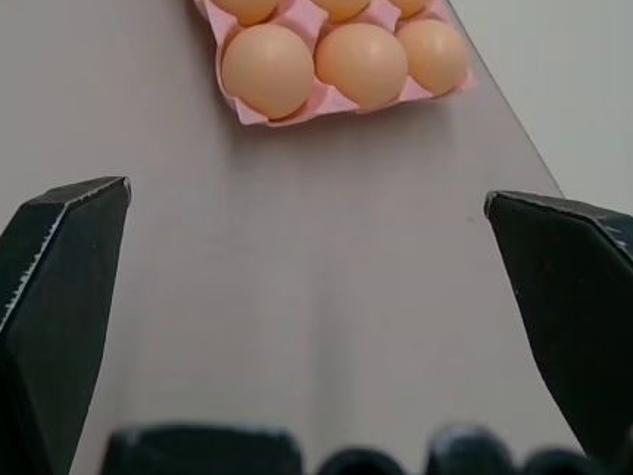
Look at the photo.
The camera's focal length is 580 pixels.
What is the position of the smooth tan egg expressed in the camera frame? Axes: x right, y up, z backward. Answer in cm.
(3.9, 4.7, -25.5)
